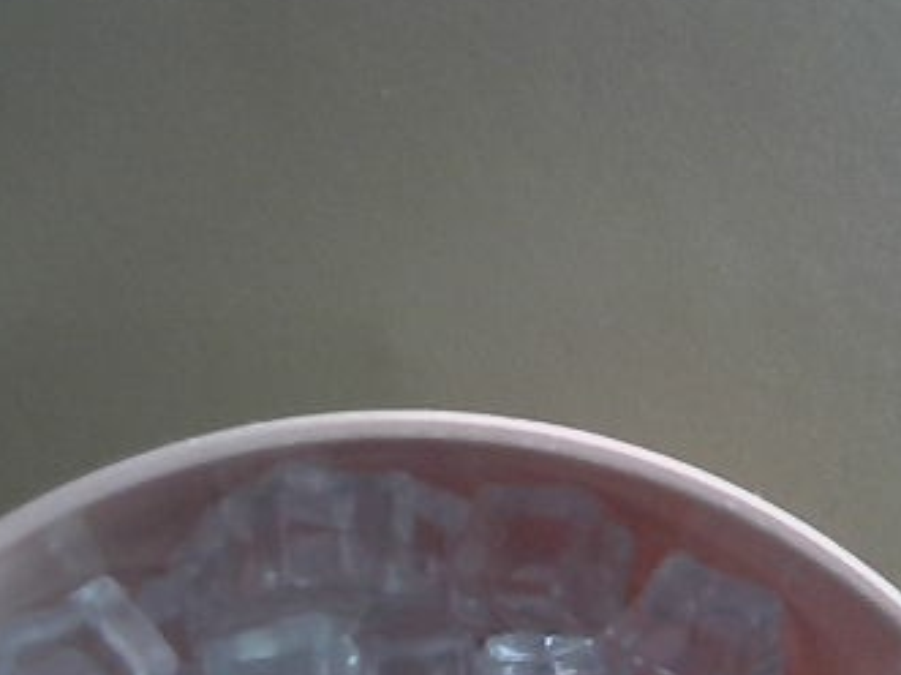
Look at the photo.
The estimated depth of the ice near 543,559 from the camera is 21 cm.
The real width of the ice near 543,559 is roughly 3 cm.
